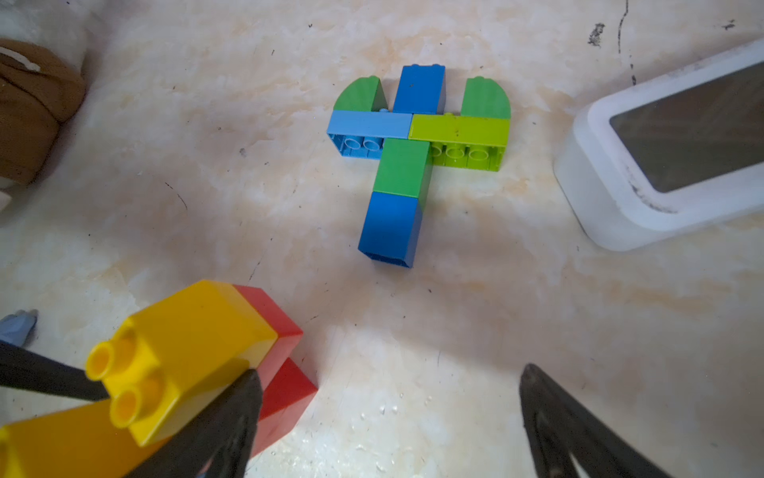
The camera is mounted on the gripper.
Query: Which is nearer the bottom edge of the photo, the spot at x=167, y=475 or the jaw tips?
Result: the spot at x=167, y=475
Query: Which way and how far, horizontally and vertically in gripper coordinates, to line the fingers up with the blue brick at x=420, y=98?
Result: right 1 in / up 3 in
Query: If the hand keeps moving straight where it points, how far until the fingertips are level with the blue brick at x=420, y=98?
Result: approx. 6 in
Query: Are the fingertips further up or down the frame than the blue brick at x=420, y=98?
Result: down
